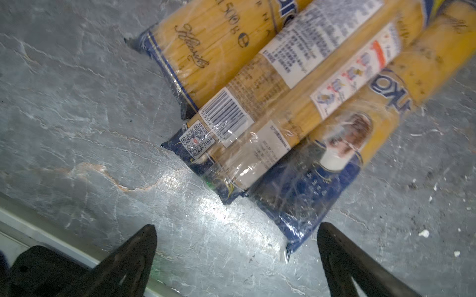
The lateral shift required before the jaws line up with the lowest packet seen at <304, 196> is 5.6 centimetres to the right.
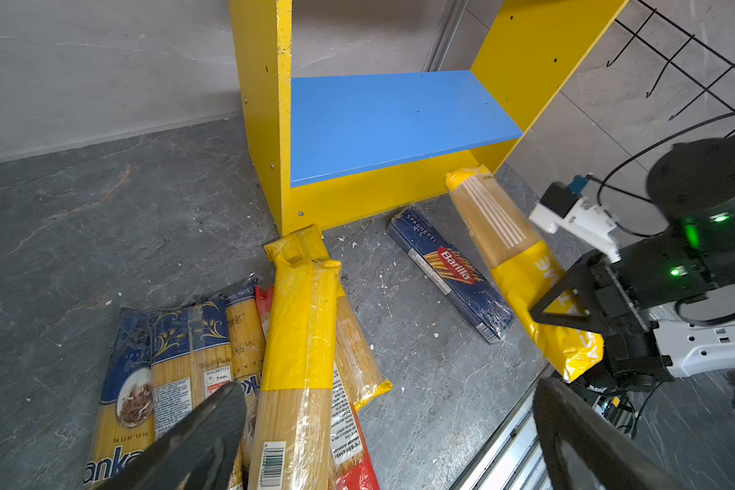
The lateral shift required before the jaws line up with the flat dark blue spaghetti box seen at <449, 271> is 10.7 centimetres to the right.
